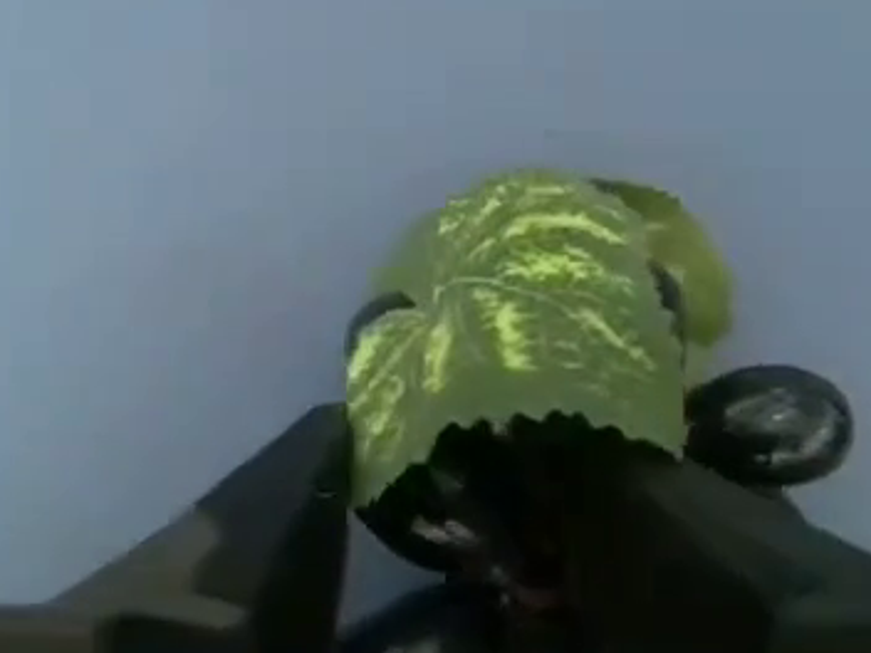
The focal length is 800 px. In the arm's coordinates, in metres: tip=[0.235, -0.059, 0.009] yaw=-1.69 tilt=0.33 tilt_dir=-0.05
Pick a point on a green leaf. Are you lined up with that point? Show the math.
Green leaf: pixel (525, 322)
Going straight down, the gripper lands at: (446, 443)
Gap right in the picture ≈ 0.007 m
Gap up in the picture ≈ 0.017 m
Picture right, in the arm's axes = (cos(yaw), sin(yaw)) = (cos(-1.69), sin(-1.69)) = (-0.119, -0.993)
Picture up, in the arm's axes = (-sin(yaw), cos(yaw)) = (0.993, -0.119)
Move = gap right * picture right + gap up * picture up = 0.007 * (-0.119, -0.993) + 0.017 * (0.993, -0.119) = (0.016, -0.009) m
New position = tip + move = (0.235, -0.059) + (0.016, -0.009) = (0.251, -0.068) m
Length of the move = sqrt(0.016^2 + (-0.009)^2) = 0.018 m
Lined up (within 0.02 m)? 0.018 < 0.02, so yes
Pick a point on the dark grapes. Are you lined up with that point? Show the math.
Dark grapes: pixel (478, 533)
Going straight down, the gripper lands at: (446, 443)
Gap right in the picture ≈ 0.003 m
Gap up in the picture ≈ -0.008 m
Picture right, in the arm's axes = (cos(yaw), sin(yaw)) = (cos(-1.69), sin(-1.69)) = (-0.119, -0.993)
Picture up, in the arm's axes = (-sin(yaw), cos(yaw)) = (0.993, -0.119)
Move = gap right * picture right + gap up * picture up = 0.003 * (-0.119, -0.993) + (-0.008) * (0.993, -0.119) = (-0.008, -0.002) m
New position = tip + move = (0.235, -0.059) + (-0.008, -0.002) = (0.227, -0.061) m
Length of the move = sqrt((-0.008)^2 + (-0.002)^2) = 0.008 m
Lined up (within 0.02 m)? 0.008 < 0.02, so yes
